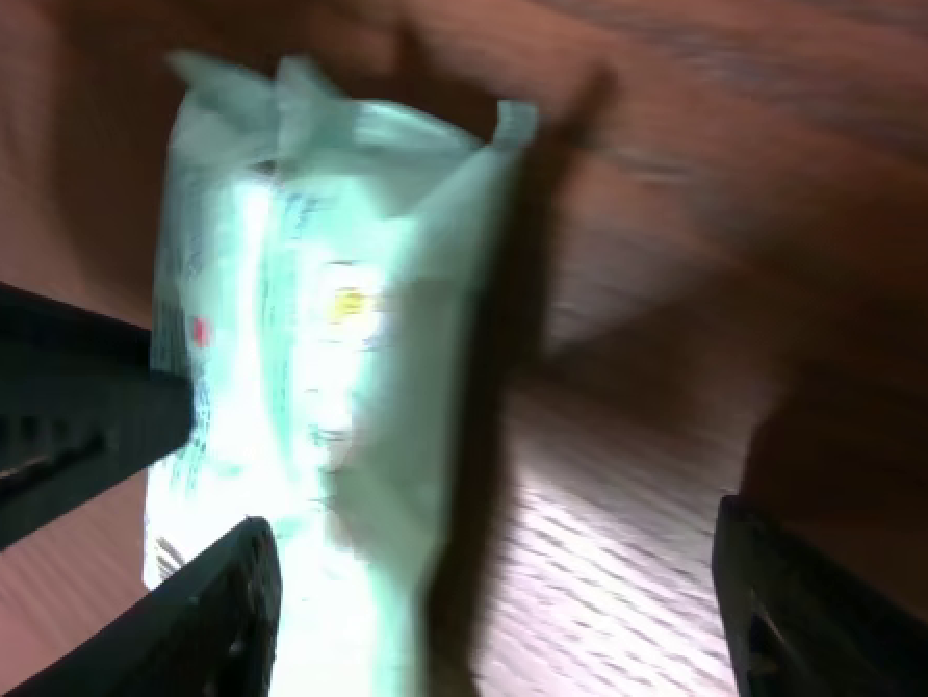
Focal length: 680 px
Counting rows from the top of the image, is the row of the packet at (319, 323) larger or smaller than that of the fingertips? Smaller.
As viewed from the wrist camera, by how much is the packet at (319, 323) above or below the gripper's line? Up: 0.03 metres.
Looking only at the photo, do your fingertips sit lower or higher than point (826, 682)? Higher.
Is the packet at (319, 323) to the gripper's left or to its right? Left.
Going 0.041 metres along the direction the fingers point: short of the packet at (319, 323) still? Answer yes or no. No.
